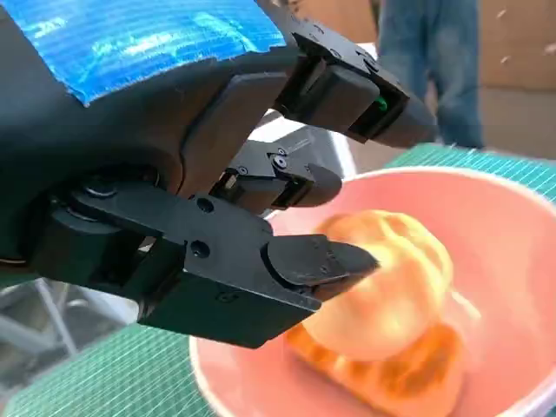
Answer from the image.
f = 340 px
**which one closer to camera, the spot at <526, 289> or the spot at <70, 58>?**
The spot at <70, 58>.

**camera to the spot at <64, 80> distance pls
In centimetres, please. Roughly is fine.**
Approx. 5 cm.

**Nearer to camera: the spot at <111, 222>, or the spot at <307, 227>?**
The spot at <111, 222>.

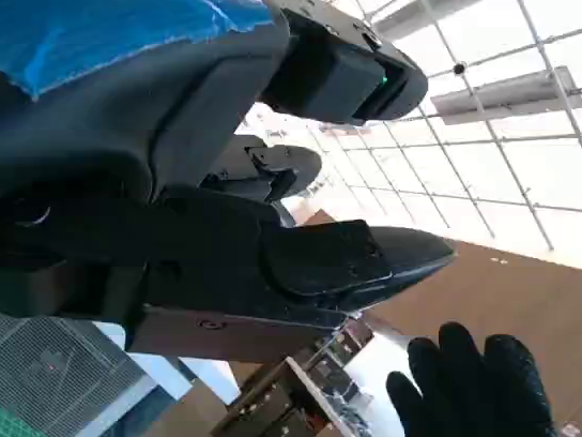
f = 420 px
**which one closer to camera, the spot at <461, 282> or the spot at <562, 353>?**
The spot at <562, 353>.

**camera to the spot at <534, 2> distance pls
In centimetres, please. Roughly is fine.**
Approx. 207 cm.

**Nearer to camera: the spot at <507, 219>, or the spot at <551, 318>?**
The spot at <551, 318>.

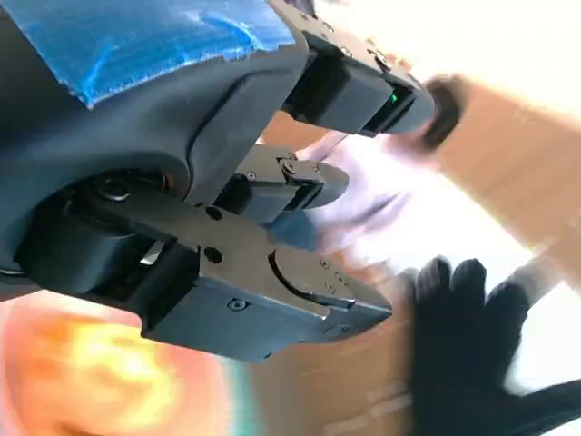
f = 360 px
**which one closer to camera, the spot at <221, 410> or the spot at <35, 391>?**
The spot at <35, 391>.

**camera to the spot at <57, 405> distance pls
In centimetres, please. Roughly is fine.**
Approx. 23 cm.

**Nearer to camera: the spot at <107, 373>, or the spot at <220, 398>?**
The spot at <107, 373>.

